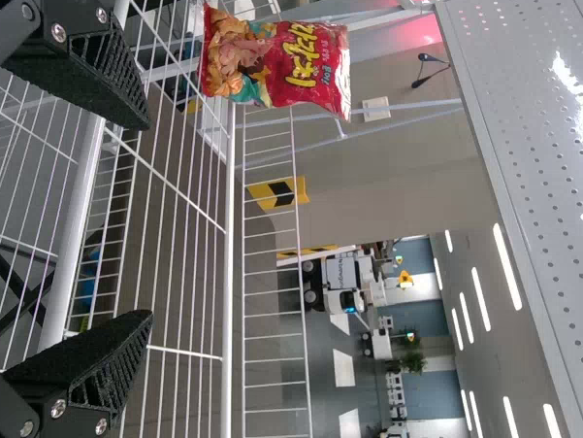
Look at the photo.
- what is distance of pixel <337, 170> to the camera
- Around 169.9 cm.
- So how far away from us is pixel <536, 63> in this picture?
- Close to 50.2 cm.
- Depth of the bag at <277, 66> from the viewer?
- Close to 52.9 cm.
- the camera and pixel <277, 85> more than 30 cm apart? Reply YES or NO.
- YES
